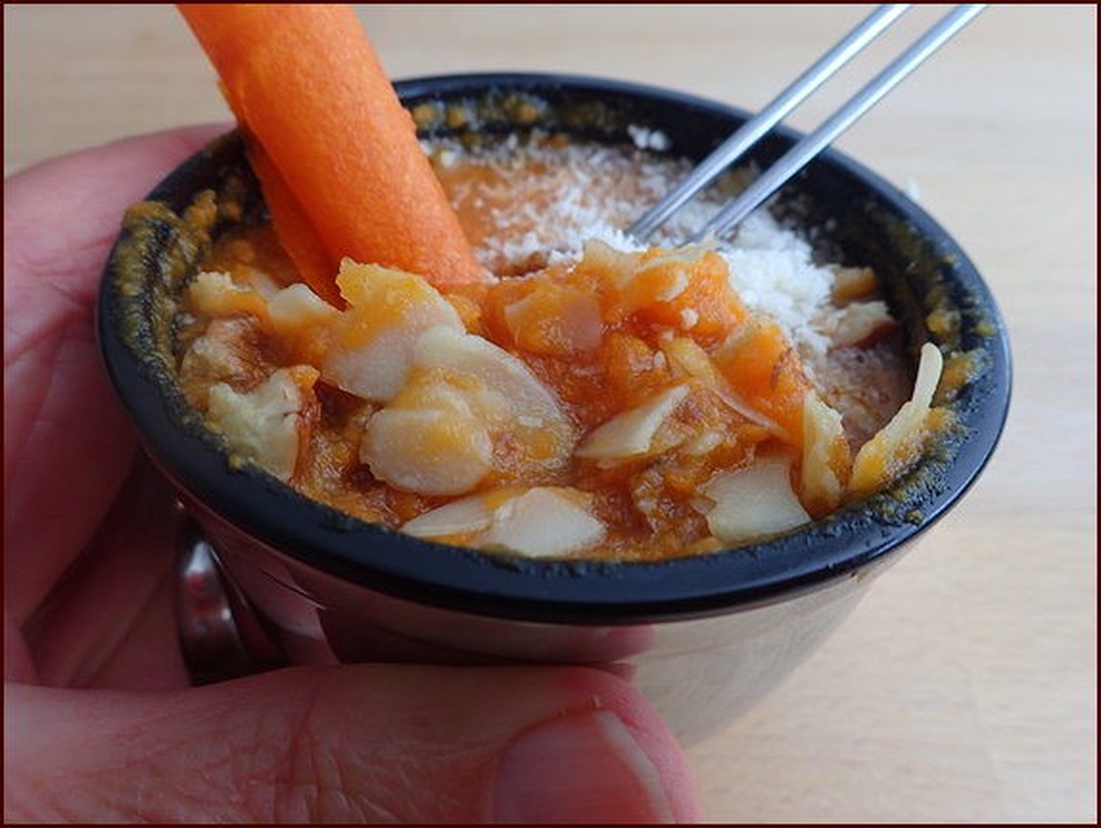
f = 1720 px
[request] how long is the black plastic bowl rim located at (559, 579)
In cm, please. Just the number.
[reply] 9.7
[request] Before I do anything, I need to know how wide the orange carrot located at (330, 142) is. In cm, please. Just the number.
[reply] 2.3
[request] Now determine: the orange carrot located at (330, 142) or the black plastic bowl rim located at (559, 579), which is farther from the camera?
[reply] orange carrot
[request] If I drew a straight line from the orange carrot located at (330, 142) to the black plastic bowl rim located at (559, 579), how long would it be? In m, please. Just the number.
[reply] 0.083
